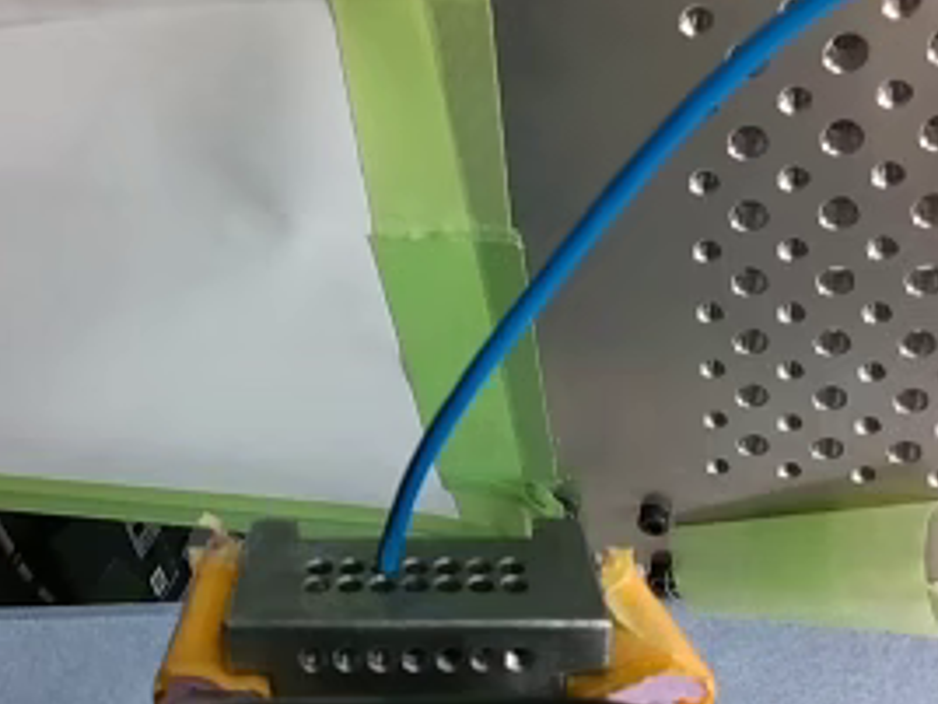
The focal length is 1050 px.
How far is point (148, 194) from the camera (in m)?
0.316
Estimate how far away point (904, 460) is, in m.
0.298
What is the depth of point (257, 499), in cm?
41.9
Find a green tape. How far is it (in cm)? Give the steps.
Location: (827, 569)
Edge pixels: (677, 570), (925, 570)
Apparent span = 925 − 677 = 248 px
Physical span ≈ 7.4 cm
Depth = focal length × physical span / apparent span = 1050 × 7.4 / 248 = 31.3 cm
